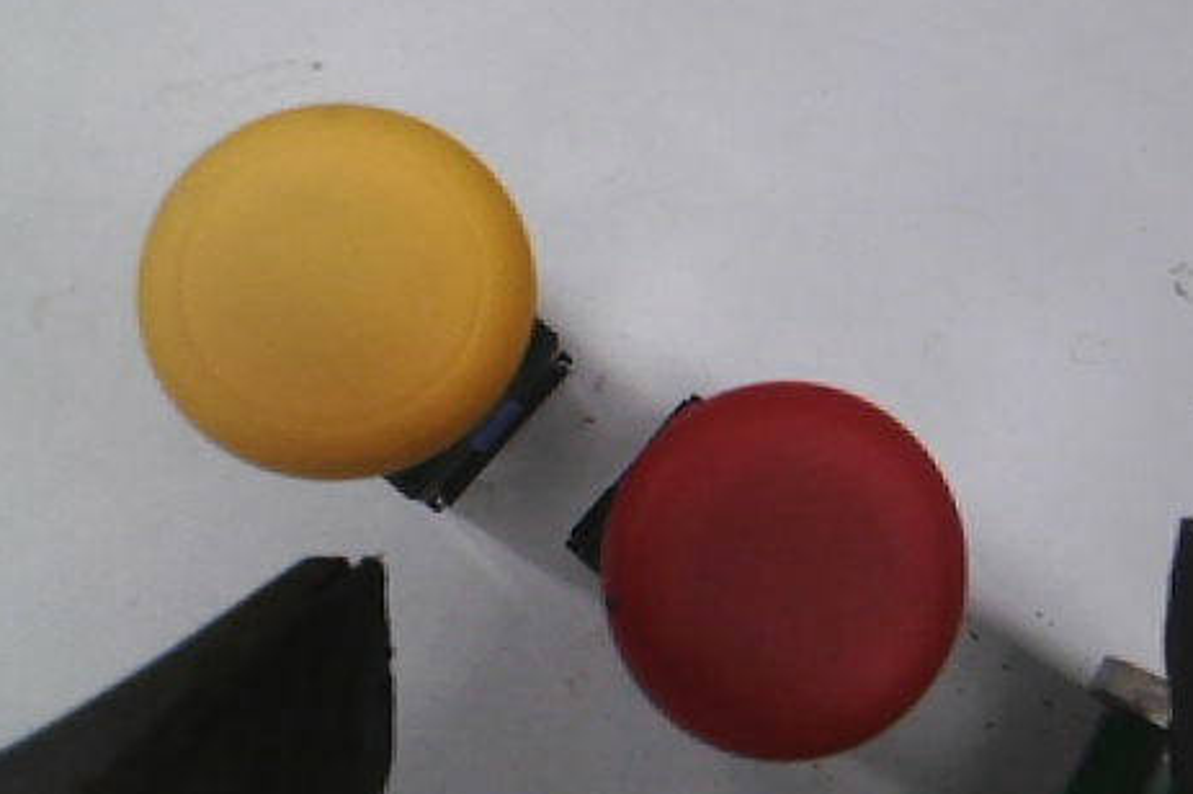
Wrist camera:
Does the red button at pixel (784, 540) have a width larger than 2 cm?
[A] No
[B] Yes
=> B
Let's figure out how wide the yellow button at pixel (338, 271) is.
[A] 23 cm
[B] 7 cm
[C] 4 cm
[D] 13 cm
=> C
